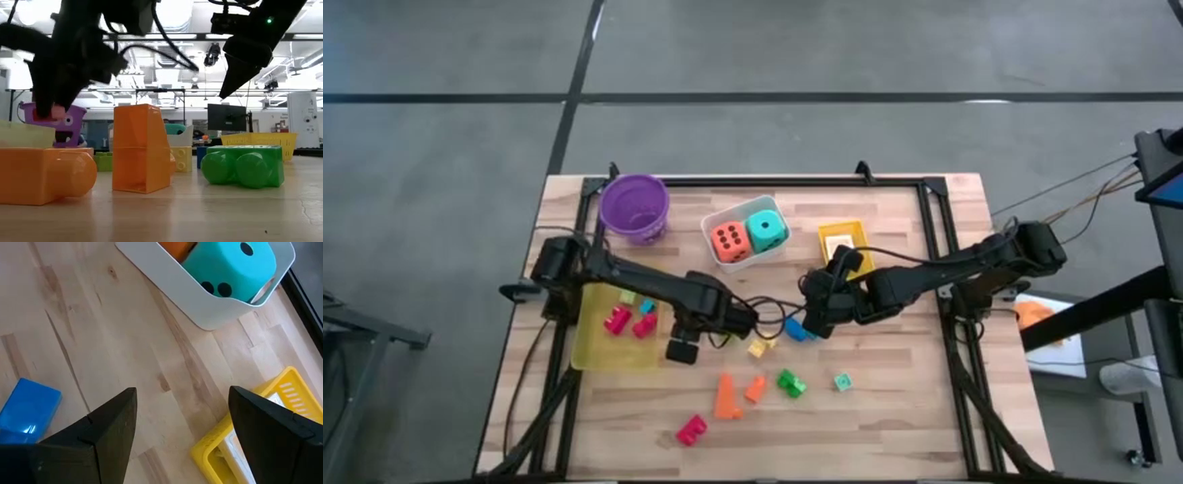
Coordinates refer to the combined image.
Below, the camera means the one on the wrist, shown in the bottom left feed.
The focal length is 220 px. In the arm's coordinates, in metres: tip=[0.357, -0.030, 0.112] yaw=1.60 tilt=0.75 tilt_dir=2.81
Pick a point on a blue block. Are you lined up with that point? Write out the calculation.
Blue block: pixel (27, 410)
Going straight down, the gripper lands at: (138, 418)
Offset right in the picture ~ -0.092 m
Offset up in the picture ~ 0.001 m
Picture right, in the arm's axes = (cos(yaw), sin(yaw)) = (cos(1.60), sin(1.60)) = (-0.029, 1.000)
Picture up, in the arm's axes = (-sin(yaw), cos(yaw)) = (-1.000, -0.029)
Move = offset right * picture right + offset up * picture up = -0.092 * (-0.029, 1.000) + 0.001 * (-1.000, -0.029) = (0.002, -0.092) m
Target = tip + move = (0.357, -0.030) + (0.002, -0.092) = (0.359, -0.122) m
Distance to move = sqrt(0.002**2 + (-0.092)**2) = 0.092 m
Lined up (within 0.02 m)? 0.092 >= 0.02, so no
